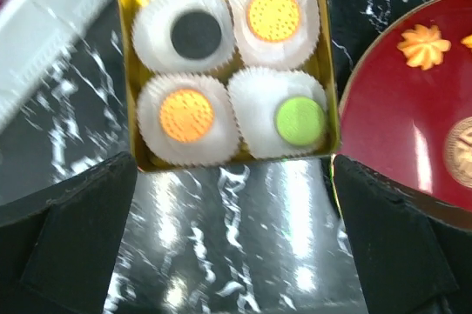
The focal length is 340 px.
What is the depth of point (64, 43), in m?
0.315
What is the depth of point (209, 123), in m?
0.305
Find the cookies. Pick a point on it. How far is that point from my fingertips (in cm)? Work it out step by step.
Where the fingertips would meet: at (236, 163), depth ~ 14.9 cm
Cookies: at (274, 14), depth ~ 30.7 cm
Ahead = object depth - fingertip depth = 30.7 - 14.9 = 15.8 cm
Right of the fingertips ~ 3.3 cm
Down from the fingertips ~ -11.5 cm
Distance = sqrt(ahead**2 + right**2 + down**2) = sqrt(15.8**2 + 3.3**2 + (-11.5)**2) = 19.8 cm
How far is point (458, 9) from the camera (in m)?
0.321
